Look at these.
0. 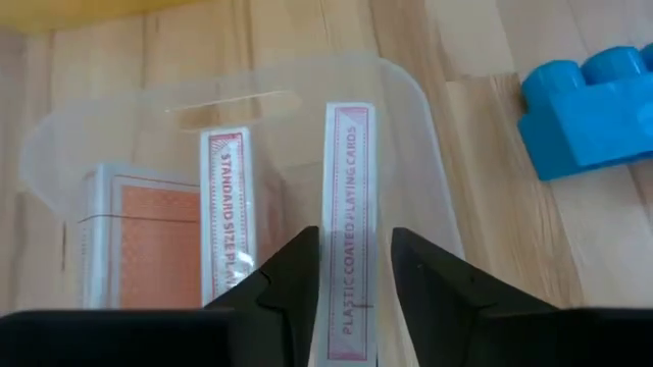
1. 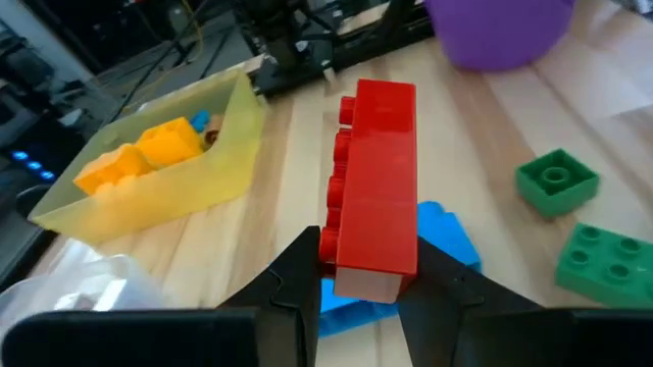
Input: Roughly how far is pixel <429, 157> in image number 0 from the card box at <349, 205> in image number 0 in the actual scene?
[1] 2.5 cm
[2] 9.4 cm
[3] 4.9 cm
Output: [2] 9.4 cm
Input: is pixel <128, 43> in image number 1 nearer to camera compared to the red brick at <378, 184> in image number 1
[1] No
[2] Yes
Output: [1] No
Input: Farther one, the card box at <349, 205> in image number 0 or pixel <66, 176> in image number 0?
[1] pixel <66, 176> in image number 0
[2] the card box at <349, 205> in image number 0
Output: [1] pixel <66, 176> in image number 0
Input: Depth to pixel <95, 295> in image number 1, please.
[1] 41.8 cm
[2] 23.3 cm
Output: [2] 23.3 cm
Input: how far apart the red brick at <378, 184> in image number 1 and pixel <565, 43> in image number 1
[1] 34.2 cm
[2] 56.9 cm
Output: [1] 34.2 cm
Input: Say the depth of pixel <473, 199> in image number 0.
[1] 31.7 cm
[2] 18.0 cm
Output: [2] 18.0 cm
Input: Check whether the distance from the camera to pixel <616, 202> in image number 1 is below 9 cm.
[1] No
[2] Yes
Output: [1] No
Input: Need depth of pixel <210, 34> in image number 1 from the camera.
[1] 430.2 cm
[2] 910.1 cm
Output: [1] 430.2 cm
